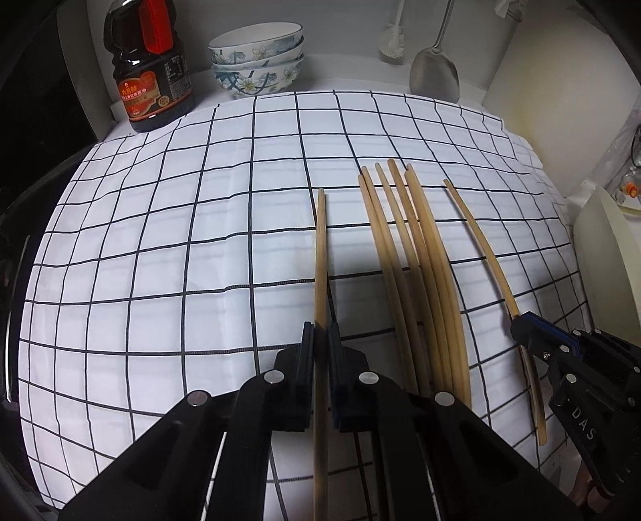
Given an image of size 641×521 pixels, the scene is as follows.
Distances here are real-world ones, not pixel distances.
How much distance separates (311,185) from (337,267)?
0.249ft

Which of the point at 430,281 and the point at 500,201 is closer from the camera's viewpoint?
the point at 430,281

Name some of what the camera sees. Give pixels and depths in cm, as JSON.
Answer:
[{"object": "metal spatula", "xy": [434, 76], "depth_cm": 24.6}, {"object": "checked cloth", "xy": [160, 240], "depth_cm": 15.9}]

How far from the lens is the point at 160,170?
0.191m

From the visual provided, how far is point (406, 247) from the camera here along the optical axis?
169 mm

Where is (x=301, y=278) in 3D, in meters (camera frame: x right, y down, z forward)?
(-0.012, 0.007, 0.154)

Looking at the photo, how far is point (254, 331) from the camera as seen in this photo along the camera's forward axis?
0.447 feet

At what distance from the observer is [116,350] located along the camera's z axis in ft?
0.388

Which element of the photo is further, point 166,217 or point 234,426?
point 166,217

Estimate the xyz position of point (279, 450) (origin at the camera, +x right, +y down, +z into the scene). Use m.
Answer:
(-0.022, 0.099, 0.105)

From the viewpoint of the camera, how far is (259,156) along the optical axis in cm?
20.3

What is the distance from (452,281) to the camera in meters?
0.156

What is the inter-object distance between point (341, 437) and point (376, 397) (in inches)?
2.63

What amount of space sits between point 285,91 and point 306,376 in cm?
34.6

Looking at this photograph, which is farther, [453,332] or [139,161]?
[139,161]

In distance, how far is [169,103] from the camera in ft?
0.704

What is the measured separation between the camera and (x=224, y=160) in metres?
0.200
